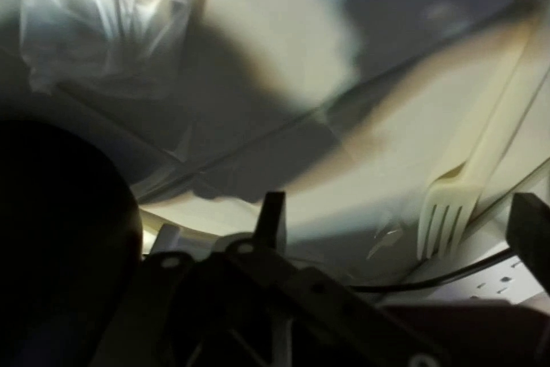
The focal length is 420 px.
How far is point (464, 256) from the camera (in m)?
0.206
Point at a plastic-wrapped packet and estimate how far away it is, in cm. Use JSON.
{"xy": [108, 5], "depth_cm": 11.7}
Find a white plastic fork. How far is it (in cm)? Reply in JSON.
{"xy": [455, 189], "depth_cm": 19.3}
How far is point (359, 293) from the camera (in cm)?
29.4
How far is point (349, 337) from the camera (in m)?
0.077
